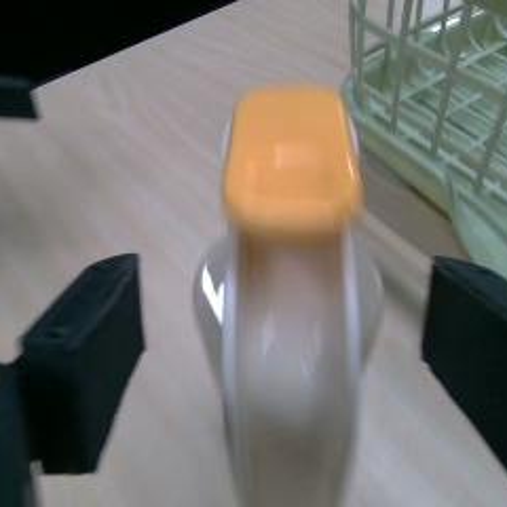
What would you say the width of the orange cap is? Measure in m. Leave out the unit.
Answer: 0.024
